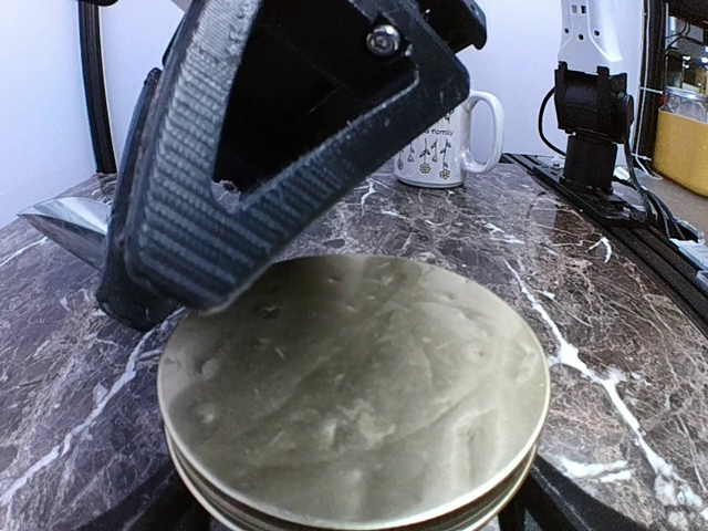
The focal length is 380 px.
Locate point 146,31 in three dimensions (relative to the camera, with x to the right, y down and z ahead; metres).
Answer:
(-0.349, -0.416, 0.518)

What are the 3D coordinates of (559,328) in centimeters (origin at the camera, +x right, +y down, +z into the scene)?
(11.7, 3.3, 18.2)

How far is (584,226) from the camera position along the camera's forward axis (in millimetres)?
307

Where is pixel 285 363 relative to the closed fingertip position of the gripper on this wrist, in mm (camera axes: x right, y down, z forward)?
(-14, -35, -21)

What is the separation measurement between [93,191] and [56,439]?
46.0 centimetres

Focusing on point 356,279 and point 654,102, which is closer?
point 356,279

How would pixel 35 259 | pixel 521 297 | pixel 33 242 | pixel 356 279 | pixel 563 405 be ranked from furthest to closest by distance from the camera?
pixel 33 242 → pixel 35 259 → pixel 521 297 → pixel 563 405 → pixel 356 279

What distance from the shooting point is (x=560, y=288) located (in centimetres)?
21.7

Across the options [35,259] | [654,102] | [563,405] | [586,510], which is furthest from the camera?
[654,102]

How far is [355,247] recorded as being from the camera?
274 millimetres

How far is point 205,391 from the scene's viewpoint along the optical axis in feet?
0.211

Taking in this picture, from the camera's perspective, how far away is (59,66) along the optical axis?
1.501ft

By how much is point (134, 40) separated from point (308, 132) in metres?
0.661

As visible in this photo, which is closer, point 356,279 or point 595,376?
point 356,279

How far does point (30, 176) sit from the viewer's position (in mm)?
440

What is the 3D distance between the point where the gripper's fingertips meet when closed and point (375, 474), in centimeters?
4.7

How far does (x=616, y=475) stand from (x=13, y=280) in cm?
41.6

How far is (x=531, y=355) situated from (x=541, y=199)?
35.9cm

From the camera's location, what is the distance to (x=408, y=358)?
0.238 ft

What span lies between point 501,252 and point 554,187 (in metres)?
0.221

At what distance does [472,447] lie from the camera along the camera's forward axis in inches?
2.17

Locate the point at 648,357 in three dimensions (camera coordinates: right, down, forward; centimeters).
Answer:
(16.2, 4.8, 15.3)

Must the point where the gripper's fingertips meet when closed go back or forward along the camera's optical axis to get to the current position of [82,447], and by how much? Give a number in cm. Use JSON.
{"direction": "forward", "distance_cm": 2.6}

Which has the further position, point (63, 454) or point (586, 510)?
point (63, 454)

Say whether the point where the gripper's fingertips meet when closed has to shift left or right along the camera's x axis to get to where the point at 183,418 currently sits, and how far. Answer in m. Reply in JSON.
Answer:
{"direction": "left", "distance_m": 0.031}

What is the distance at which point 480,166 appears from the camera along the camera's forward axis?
37.3 centimetres

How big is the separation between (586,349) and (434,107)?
0.159m
